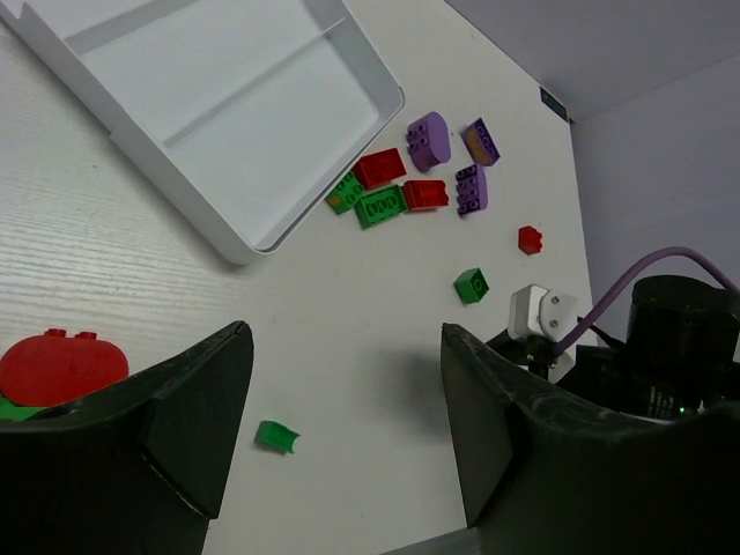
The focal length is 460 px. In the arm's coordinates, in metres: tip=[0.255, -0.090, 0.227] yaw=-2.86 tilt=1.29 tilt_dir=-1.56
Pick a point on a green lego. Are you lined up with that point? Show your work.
Green lego: pixel (471, 286)
Spot straight below the gripper: (134, 374)
Offset right in the image ≈ 0.349 m
Offset up in the image ≈ 0.124 m
Image right, in the arm's axes = (cos(yaw), sin(yaw)) = (cos(-2.86), sin(-2.86)) = (-0.961, -0.278)
Image up, in the arm's axes = (-sin(yaw), cos(yaw)) = (0.278, -0.961)
Move = offset right × image right + offset up × image up = 0.349 × (-0.961, -0.278) + 0.124 × (0.278, -0.961) = (-0.301, -0.216) m
Goal = tip + move = (0.255, -0.090) + (-0.301, -0.216) = (-0.046, -0.306) m
Length of the move = √((-0.301)² + (-0.216)²) = 0.370 m
Lined up (within 0.02 m)? 0.370 ≥ 0.02, so no
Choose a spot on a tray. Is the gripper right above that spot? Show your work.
Tray: pixel (245, 104)
Spot straight below the gripper: (134, 374)
Offset right in the image ≈ 0.054 m
Offset up in the image ≈ 0.232 m
Image right, in the arm's axes = (cos(yaw), sin(yaw)) = (cos(-2.86), sin(-2.86)) = (-0.961, -0.278)
Image up, in the arm's axes = (-sin(yaw), cos(yaw)) = (0.278, -0.961)
Move = offset right × image right + offset up × image up = 0.054 × (-0.961, -0.278) + 0.232 × (0.278, -0.961) = (0.013, -0.238) m
Goal = tip + move = (0.255, -0.090) + (0.013, -0.238) = (0.268, -0.328) m
Length of the move = √(0.013² + (-0.238)²) = 0.238 m
Lined up (within 0.02 m)? 0.238 ≥ 0.02, so no
